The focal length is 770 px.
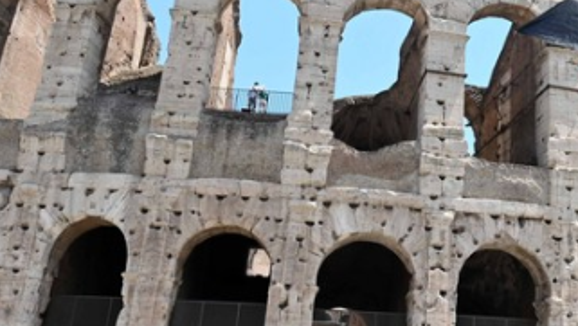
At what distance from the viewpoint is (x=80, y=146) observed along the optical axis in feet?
50.0

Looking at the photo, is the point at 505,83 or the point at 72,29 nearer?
the point at 72,29

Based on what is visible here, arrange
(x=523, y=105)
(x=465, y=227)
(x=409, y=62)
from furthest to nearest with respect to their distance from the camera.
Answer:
(x=409, y=62) → (x=523, y=105) → (x=465, y=227)

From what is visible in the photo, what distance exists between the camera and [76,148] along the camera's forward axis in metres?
15.2

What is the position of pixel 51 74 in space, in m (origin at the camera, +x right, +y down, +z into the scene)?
(-4.55, -1.76, 15.77)

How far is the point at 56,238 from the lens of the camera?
1496cm

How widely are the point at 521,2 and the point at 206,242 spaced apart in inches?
344

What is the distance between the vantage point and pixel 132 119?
50.3 feet

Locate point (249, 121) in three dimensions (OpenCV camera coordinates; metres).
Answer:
(-0.72, -0.81, 15.06)

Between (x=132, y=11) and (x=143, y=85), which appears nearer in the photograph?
(x=143, y=85)

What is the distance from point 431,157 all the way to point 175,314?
547 cm

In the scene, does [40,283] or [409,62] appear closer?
[40,283]

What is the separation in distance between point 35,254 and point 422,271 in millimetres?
6900

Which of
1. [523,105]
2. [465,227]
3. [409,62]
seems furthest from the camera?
[409,62]

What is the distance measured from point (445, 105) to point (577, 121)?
274cm

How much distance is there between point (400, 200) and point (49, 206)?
637 centimetres

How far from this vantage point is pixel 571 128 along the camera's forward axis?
14947 mm

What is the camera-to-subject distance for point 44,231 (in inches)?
586

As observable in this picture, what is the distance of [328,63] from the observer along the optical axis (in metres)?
15.2

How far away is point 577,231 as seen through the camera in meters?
14.4

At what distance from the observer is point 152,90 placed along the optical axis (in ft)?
62.0

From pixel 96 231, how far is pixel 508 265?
9.07m

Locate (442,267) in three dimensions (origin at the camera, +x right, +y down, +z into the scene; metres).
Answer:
(2.81, 1.90, 14.15)
